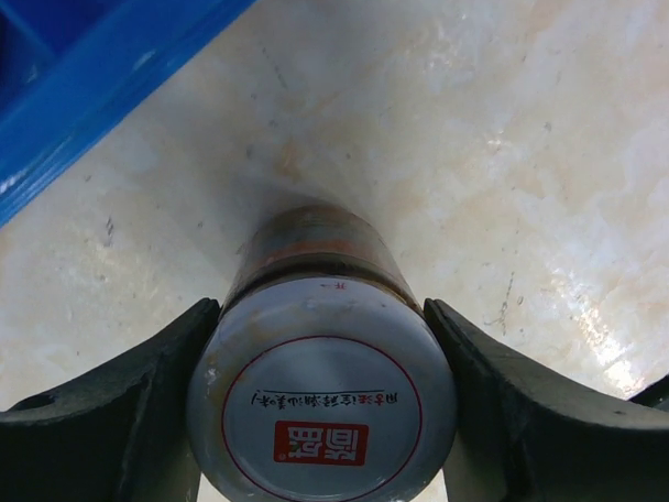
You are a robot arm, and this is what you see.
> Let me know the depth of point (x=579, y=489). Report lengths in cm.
~6.0cm
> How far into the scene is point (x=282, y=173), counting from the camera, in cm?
~18.2cm
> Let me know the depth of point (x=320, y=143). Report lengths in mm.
~180mm
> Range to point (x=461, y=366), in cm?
~10.6cm
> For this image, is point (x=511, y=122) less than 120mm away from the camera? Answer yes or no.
no
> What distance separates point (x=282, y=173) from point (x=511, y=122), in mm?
~92mm
